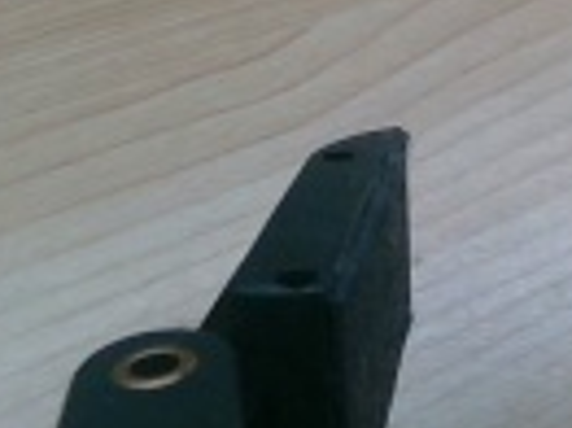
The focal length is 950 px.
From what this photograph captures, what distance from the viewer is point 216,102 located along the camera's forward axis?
0.604 feet

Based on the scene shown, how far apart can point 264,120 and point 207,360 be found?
0.364 ft

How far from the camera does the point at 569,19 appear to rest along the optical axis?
0.182m

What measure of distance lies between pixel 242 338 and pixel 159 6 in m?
0.134

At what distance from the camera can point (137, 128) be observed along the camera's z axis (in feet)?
0.602

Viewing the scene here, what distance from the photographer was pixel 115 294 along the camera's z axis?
166 mm

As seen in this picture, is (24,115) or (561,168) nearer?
(561,168)

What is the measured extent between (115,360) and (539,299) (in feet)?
0.310

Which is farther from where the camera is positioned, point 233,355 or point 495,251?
point 495,251

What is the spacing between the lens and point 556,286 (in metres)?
0.154

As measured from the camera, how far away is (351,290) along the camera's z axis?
0.254ft

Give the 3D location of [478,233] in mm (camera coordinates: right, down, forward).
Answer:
(33, 3, 161)

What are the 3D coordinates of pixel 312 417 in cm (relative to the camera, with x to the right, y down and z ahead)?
(0.2, 1.6, 7.8)

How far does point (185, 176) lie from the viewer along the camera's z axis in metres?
0.176

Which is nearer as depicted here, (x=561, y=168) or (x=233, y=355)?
(x=233, y=355)

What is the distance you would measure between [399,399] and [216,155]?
57 mm

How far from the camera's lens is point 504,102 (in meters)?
0.174

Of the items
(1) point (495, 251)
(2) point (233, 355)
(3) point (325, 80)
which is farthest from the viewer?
(3) point (325, 80)

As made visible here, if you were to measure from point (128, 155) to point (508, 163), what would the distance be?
0.068 meters

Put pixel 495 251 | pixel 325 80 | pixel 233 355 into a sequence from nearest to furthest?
pixel 233 355, pixel 495 251, pixel 325 80

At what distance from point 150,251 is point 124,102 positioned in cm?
3.3

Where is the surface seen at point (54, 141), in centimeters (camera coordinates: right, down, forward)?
(-4.0, -1.3, 18.4)

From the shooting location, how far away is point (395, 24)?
18.8cm
